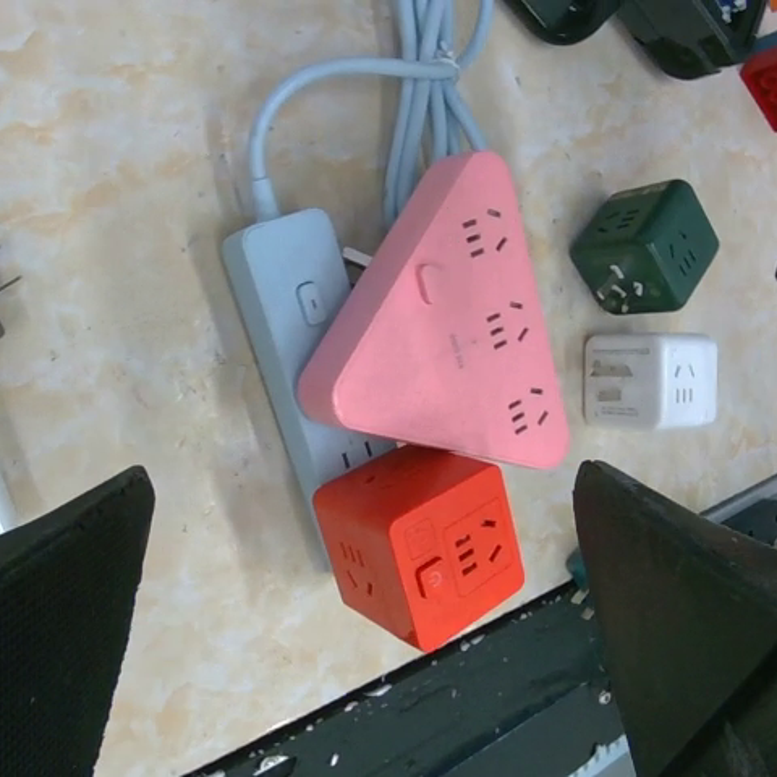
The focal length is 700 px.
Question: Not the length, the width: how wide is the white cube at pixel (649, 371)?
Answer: approximately 7.5 cm

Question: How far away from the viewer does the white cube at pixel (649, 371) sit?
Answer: approximately 39.7 cm

